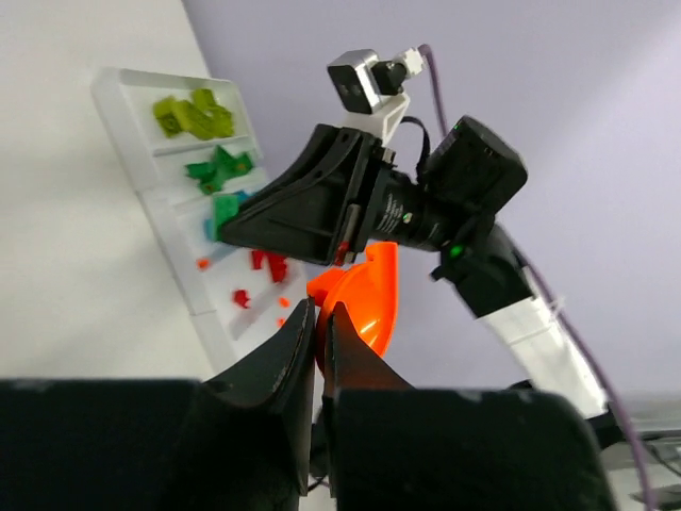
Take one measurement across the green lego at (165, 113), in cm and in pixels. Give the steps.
Actual size ≈ 4.7 cm
Edge pixels: (162, 100), (172, 136)
Size in the image = √((172 - 162)² + (136 - 100)²) = 37 px
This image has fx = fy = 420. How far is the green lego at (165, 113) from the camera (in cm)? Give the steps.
Distance = focal length × actual size / size in the image = 420 × 4.7 / 37 = 53.4 cm
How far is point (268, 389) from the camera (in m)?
0.072
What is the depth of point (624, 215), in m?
0.663
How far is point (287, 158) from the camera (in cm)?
77.1
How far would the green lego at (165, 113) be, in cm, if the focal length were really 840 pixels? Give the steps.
Distance = focal length × actual size / size in the image = 840 × 4.7 / 37 = 106.7 cm
